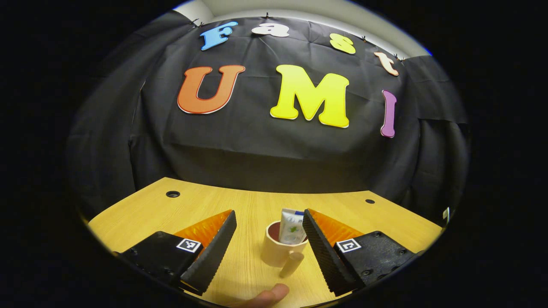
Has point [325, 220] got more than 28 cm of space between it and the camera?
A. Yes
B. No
B. No
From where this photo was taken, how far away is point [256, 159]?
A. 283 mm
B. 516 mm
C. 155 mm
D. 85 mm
B. 516 mm
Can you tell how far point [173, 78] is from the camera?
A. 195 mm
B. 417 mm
B. 417 mm
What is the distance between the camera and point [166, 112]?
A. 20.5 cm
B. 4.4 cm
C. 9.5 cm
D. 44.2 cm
D. 44.2 cm
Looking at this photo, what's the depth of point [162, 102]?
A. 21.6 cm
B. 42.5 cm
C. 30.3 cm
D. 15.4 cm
B. 42.5 cm
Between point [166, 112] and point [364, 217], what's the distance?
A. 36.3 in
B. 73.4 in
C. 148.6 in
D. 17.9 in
A. 36.3 in
